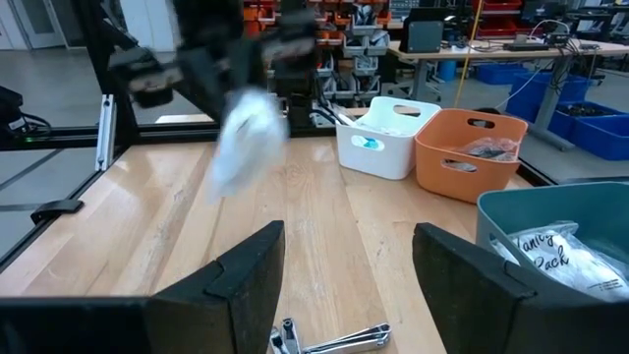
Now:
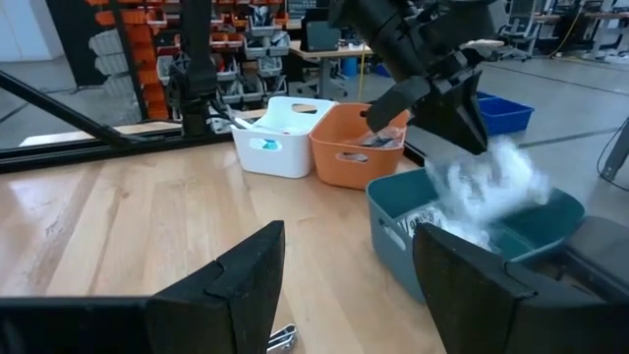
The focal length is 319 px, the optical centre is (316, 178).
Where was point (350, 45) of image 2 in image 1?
[453, 48]
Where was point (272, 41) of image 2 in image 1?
[371, 41]
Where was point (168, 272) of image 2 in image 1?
hidden
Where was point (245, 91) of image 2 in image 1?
[338, 89]
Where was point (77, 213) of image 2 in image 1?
[197, 185]
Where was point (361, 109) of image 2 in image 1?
[469, 116]
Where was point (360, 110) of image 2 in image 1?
[468, 117]
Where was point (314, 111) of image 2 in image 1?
[417, 114]
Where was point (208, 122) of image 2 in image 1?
[311, 115]
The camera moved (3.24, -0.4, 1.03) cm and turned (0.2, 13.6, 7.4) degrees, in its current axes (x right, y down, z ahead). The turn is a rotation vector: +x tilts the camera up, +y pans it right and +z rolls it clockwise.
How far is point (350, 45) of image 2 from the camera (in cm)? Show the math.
Match in image 1: (453, 48)
Lens distortion: small
With the camera's turn undone = (453, 48) rotated by (-0.2, -13.6, -7.4) degrees = (354, 47)
Disparity in x = 354 - 350 = 4 px, too small to triangulate
Depth ~ 223.3 cm
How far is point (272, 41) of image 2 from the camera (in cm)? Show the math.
Match in image 1: (371, 41)
Lens distortion: small
With the camera's turn undone = (371, 41) rotated by (-0.2, -13.6, -7.4) degrees = (277, 42)
Disparity in x = 277 - 272 = 5 px, too small to triangulate
Depth ~ 204.6 cm
